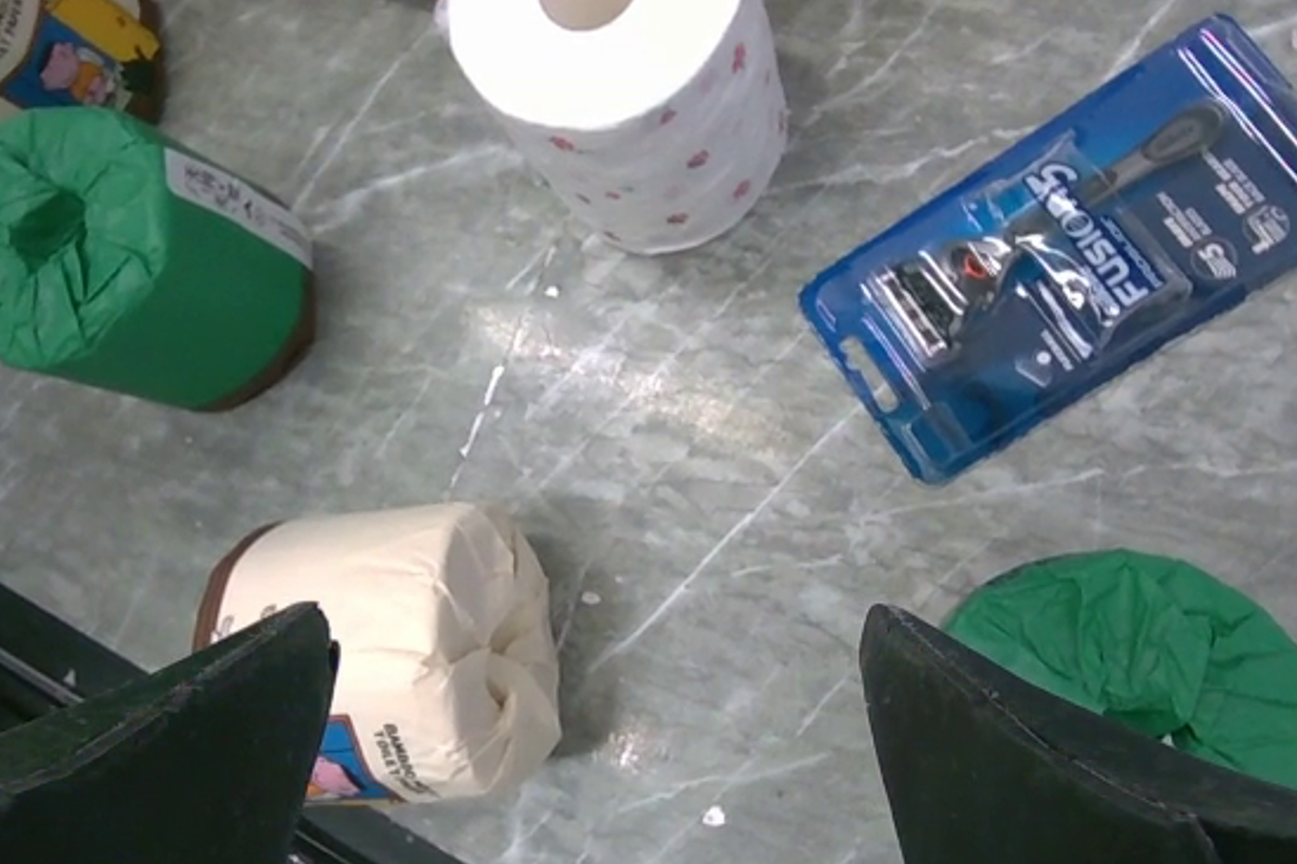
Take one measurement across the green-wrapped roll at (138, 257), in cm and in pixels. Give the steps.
Real size ≈ 10.6 cm
Edges: (108, 386), (167, 140)
Size in the image = √((167 − 108)² + (386 − 140)²) = 253 px
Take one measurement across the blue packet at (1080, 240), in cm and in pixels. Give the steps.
Real size ≈ 9.9 cm
Edges: (1017, 145), (1153, 350)
Size in the image = √((1153 − 1017)² + (350 − 145)²) = 246 px
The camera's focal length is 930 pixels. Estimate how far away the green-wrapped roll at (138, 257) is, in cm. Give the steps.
Distance = focal length × real size ÷ size in the image = 930 × 10.6 ÷ 253 = 39.0 cm
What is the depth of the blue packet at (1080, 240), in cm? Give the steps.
Distance = focal length × real size ÷ size in the image = 930 × 9.9 ÷ 246 = 37.4 cm
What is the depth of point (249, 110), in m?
0.490
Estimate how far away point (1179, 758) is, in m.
0.084
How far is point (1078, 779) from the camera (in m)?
0.079
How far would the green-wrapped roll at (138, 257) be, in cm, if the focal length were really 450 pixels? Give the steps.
Distance = focal length × real size ÷ size in the image = 450 × 10.6 ÷ 253 = 18.9 cm
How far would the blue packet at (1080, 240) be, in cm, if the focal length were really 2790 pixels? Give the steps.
Distance = focal length × real size ÷ size in the image = 2790 × 9.9 ÷ 246 = 112.3 cm
